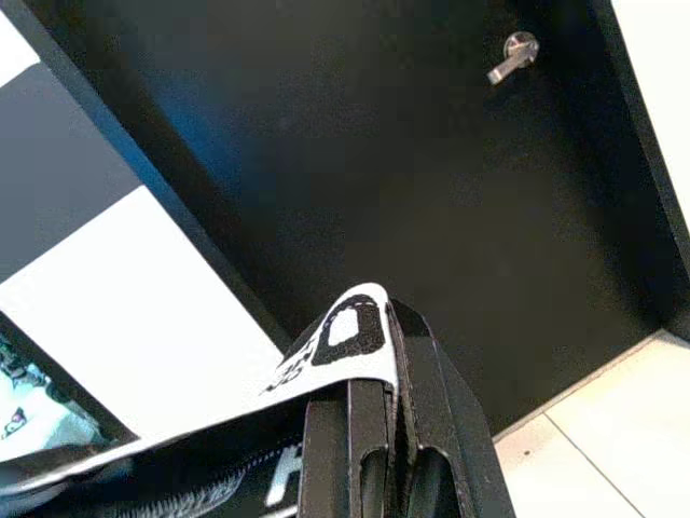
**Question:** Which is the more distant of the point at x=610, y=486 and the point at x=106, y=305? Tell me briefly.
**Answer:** The point at x=610, y=486, by depth.

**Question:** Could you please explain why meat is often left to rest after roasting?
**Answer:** Resting lets the juices settle back through the meat, so it stays moister when it is carved.

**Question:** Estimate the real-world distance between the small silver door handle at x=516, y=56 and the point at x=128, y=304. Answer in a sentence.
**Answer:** I get 0.874 m.

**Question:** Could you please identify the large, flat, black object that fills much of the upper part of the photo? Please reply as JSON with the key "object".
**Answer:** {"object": "door"}

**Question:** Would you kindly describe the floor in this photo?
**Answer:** The floor is covered with light-coloured tiles.

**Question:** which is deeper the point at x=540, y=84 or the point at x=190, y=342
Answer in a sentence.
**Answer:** The point at x=540, y=84 is more distant.

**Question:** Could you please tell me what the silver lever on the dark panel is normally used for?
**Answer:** It is normally used for opening and closing a door.

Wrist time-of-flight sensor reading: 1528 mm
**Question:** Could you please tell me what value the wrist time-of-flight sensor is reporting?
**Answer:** The wrist time-of-flight sensor is reporting 1528 mm.

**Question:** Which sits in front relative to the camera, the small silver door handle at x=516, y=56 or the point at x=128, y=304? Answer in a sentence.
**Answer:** It's the point at x=128, y=304.

